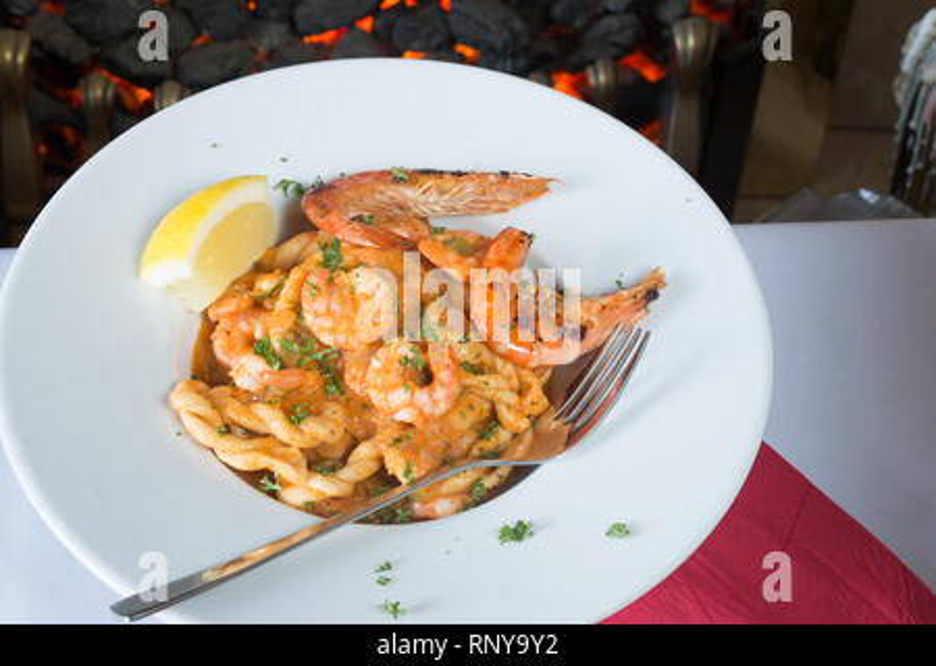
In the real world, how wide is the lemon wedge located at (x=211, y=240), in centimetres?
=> Approximately 3.3 cm.
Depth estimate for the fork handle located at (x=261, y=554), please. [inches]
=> Approximately 17.8 in.
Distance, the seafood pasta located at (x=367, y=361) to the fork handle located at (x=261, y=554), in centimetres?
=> Approximately 10.1 cm.
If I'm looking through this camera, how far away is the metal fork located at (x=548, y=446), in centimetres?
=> Approximately 49.8 cm.
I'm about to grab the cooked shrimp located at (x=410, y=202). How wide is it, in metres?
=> Approximately 0.029 m.
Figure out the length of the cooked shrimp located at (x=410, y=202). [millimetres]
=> Approximately 92 mm.
